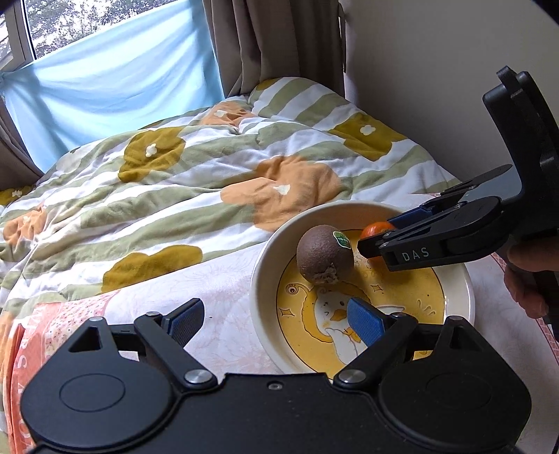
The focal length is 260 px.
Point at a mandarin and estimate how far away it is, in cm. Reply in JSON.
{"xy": [376, 229], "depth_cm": 22.3}
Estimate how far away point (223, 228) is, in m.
0.544
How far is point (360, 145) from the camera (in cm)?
70.1
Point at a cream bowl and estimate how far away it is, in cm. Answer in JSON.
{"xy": [265, 265], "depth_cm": 22.5}
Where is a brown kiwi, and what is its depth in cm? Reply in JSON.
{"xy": [322, 254], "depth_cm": 21.0}
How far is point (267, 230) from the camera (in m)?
0.526
